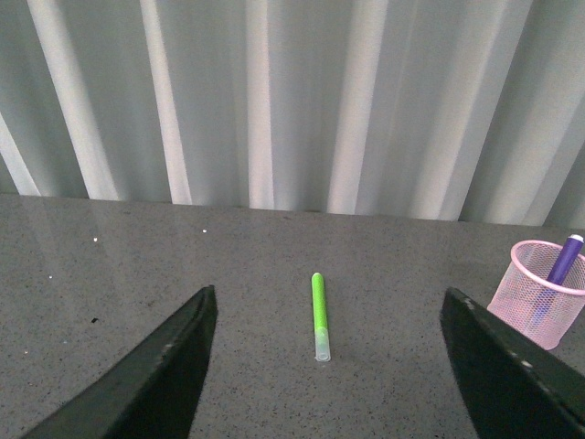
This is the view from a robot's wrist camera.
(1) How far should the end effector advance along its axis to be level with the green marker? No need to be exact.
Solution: about 26 centimeters
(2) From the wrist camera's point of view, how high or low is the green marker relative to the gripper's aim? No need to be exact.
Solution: down: 25 centimeters
